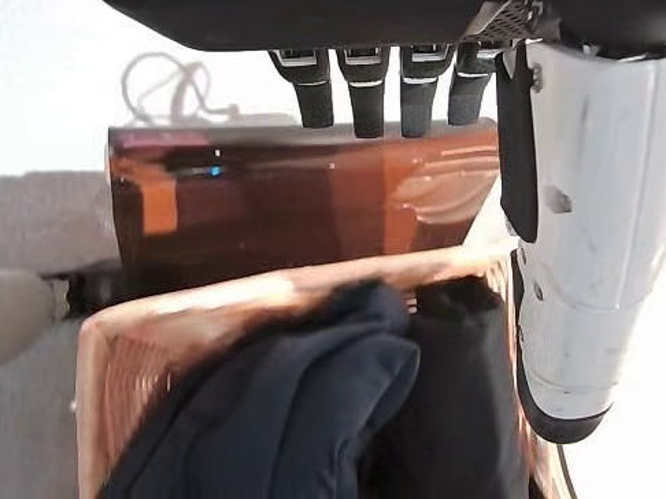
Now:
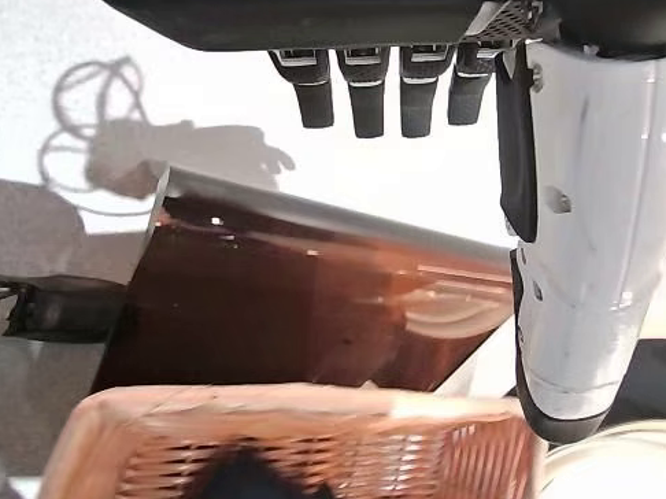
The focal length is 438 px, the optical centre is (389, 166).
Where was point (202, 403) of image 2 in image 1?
[190, 304]
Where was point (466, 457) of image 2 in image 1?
hidden
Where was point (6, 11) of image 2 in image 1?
out of view
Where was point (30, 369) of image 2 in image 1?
hidden
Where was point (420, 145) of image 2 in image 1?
hidden
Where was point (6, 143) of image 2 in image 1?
[11, 158]
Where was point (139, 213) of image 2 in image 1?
hidden
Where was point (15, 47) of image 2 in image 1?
out of view
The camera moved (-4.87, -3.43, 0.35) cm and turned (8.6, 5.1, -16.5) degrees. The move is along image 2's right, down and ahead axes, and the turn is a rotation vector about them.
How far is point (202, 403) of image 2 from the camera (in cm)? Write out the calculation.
Same point in image 1: (190, 304)
Lens distortion: small
With the camera's turn undone = (190, 304) rotated by (-8.6, -5.1, 16.5) degrees = (84, 312)
Disparity in x = 84 - 202 = -118 px
Pixels from centre = 84 - 389 = -305 px
Depth = (focal length · move right - pixels from centre · move ahead) / disparity = (438 · (-4.87) - (-305) · 0.35) / (-118) = (-2133.06 - (-106.75)) / (-118) = -2026.31 / (-118) = 17.2 cm
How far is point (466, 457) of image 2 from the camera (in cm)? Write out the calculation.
Same point in image 1: hidden, so can't triangulate
Estimated depth ≈ 25.1 cm
